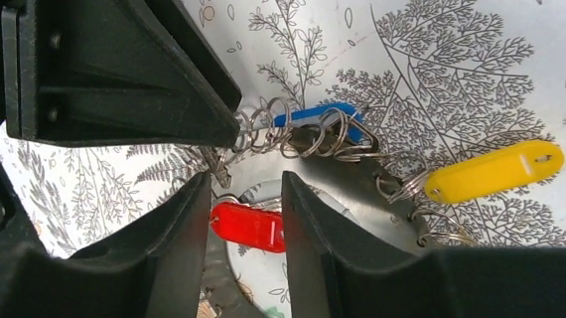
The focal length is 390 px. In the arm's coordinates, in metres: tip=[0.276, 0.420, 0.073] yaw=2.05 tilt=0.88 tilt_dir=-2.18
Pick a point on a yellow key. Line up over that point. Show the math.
Yellow key: pixel (516, 165)
Spot straight below the gripper: (298, 157)
Gap right in the image ≈ 0.090 m
Gap up in the image ≈ 0.006 m, ignoring height (the point only appears below the landing spot because of the viewpoint)
Image right, in the arm's axes = (cos(yaw), sin(yaw)) = (cos(2.05), sin(2.05)) = (-0.461, 0.887)
Image up, in the arm's axes = (-sin(yaw), cos(yaw)) = (-0.887, -0.461)
Move = gap right × image right + gap up × image up = 0.090 × (-0.461, 0.887) + 0.006 × (-0.887, -0.461) = (-0.047, 0.077) m
Target = tip + move = (0.276, 0.420) + (-0.047, 0.077) = (0.229, 0.497) m
Distance to move = √((-0.047)² + 0.077²) = 0.090 m
Lined up before moving (within 0.02 m)? 0.090 ≥ 0.02, so no
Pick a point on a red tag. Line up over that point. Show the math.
Red tag: pixel (244, 225)
Spot straight below the gripper: (298, 157)
Gap right in the image ≈ -0.030 m
Gap up in the image ≈ -0.041 m
Image right, in the arm's axes = (cos(yaw), sin(yaw)) = (cos(2.05), sin(2.05)) = (-0.461, 0.887)
Image up, in the arm's axes = (-sin(yaw), cos(yaw)) = (-0.887, -0.461)
Move = gap right × image right + gap up × image up = -0.030 × (-0.461, 0.887) + (-0.041) × (-0.887, -0.461) = (0.050, -0.008) m
Target = tip + move = (0.276, 0.420) + (0.050, -0.008) = (0.326, 0.412) m
Distance to move = √(0.050² + (-0.008)²) = 0.051 m
Lined up before moving (within 0.02 m)? 0.051 ≥ 0.02, so no
